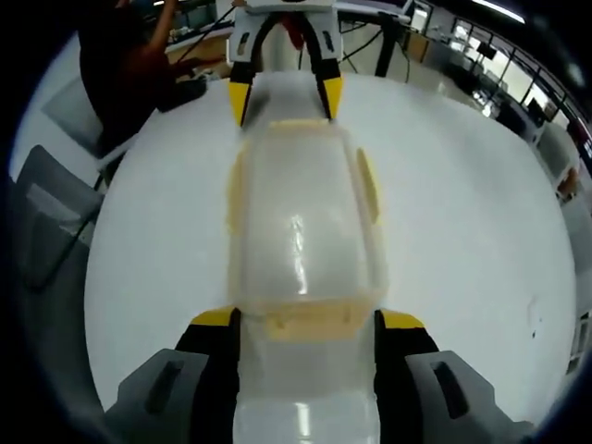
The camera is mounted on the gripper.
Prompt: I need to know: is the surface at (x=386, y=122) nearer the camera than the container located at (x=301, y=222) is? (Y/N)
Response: N

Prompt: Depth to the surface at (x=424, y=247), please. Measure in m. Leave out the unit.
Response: 0.142

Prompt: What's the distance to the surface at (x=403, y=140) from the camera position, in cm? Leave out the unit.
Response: 19.8

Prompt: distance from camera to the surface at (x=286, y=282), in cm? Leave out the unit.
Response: 13.0

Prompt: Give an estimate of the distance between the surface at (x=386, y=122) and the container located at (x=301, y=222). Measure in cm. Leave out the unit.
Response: 17.9

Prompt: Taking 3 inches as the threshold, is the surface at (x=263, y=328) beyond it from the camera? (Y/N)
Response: Y

